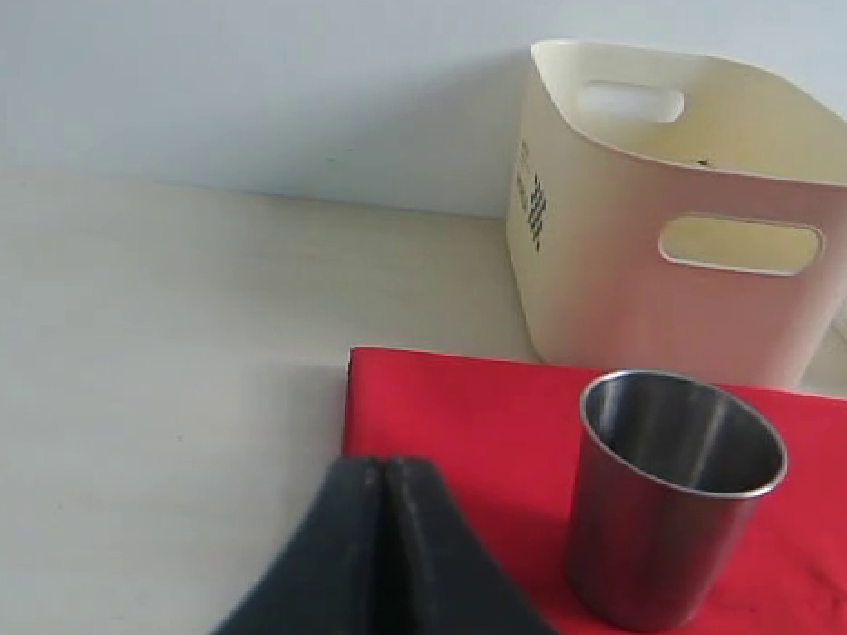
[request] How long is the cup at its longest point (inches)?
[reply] 3.7 in
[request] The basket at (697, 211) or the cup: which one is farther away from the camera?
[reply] The basket
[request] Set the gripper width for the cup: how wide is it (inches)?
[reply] 2.5 in
